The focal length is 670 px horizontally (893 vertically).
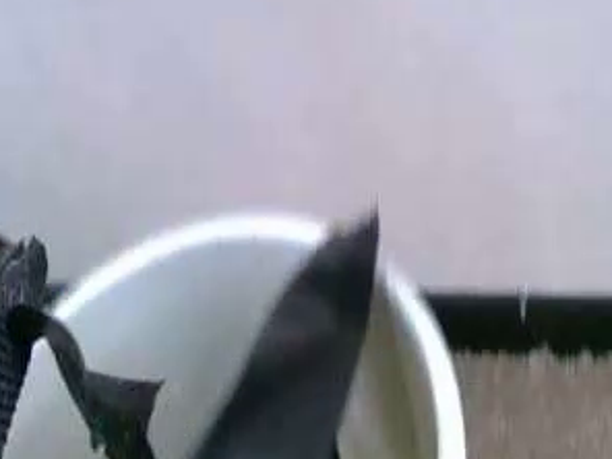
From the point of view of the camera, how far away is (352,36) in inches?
21.29

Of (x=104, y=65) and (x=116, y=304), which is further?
(x=104, y=65)

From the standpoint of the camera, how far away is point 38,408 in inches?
14.73

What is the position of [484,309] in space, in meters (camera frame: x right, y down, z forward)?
(0.161, 0.055, 0.627)

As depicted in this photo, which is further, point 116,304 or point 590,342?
point 590,342

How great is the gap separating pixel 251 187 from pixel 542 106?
0.263m

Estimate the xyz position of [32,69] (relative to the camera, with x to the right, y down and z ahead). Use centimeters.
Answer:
(-27.2, -11.9, 64.4)

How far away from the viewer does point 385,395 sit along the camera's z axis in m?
0.359

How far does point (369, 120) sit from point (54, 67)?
307 mm

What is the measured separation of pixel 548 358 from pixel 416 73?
0.235m

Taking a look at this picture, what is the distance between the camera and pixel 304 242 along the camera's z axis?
374 millimetres

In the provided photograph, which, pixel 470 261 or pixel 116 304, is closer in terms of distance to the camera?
pixel 116 304

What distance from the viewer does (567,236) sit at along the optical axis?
578 mm

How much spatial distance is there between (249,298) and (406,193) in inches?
9.39

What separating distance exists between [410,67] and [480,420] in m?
0.242

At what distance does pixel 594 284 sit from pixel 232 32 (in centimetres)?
34.6

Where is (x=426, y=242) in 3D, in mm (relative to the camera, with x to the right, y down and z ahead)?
(107, 10, 621)

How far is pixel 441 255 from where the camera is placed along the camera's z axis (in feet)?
2.045

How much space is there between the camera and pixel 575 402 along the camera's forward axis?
1.934 ft

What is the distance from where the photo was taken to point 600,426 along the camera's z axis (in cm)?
56.9

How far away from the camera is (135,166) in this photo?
2.202ft
